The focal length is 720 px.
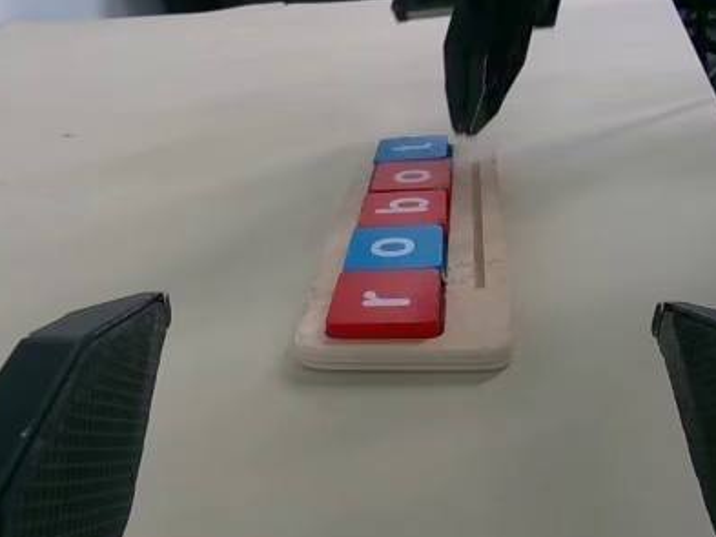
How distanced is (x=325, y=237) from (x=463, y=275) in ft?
0.226

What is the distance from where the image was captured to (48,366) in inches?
2.74

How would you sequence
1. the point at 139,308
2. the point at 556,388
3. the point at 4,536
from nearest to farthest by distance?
the point at 4,536 → the point at 139,308 → the point at 556,388

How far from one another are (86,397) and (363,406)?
12.2cm

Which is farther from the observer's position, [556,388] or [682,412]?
[556,388]

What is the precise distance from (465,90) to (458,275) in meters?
0.114

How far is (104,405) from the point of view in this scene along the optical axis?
0.076 meters

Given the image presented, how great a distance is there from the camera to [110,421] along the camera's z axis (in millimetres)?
78

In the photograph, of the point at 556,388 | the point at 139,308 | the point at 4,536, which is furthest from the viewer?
the point at 556,388

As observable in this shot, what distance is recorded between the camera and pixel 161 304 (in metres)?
0.099

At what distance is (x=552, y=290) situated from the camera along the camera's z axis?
226mm

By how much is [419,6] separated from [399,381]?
0.648ft

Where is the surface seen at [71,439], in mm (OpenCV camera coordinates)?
(-27, 16, 68)

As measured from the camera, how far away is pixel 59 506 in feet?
0.215

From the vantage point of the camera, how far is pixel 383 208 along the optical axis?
0.875 feet

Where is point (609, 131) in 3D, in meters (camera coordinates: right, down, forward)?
(0.111, -0.060, 0.314)

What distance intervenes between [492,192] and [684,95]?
0.145 metres

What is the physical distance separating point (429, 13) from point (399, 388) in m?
0.199

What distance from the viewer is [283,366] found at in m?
0.207

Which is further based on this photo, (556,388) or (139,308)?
(556,388)

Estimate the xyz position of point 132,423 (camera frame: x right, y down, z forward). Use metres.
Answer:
(-0.027, 0.019, 0.085)

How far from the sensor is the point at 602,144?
1.000ft
